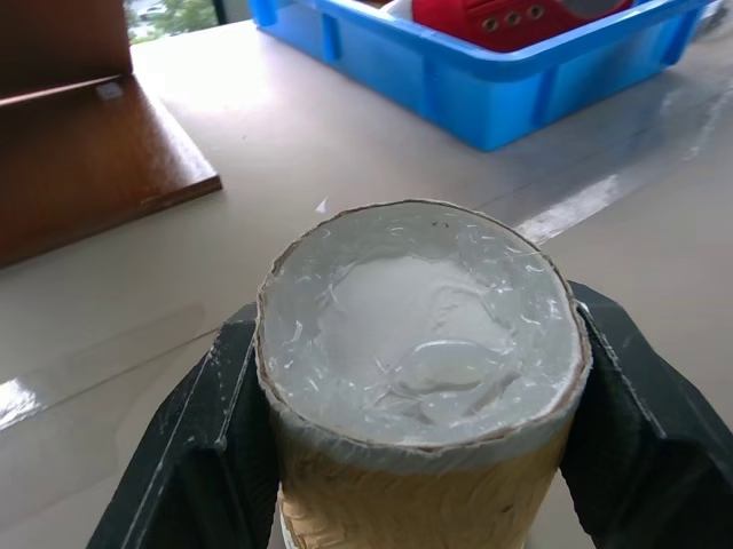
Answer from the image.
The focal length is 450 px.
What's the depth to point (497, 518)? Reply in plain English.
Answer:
Somewhere near 6.9 cm.
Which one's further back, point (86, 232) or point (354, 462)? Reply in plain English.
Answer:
Point (86, 232) is deeper.
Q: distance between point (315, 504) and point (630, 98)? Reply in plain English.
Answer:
Approximately 36.3 cm.
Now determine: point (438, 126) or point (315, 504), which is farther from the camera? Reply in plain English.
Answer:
Point (438, 126) is further.
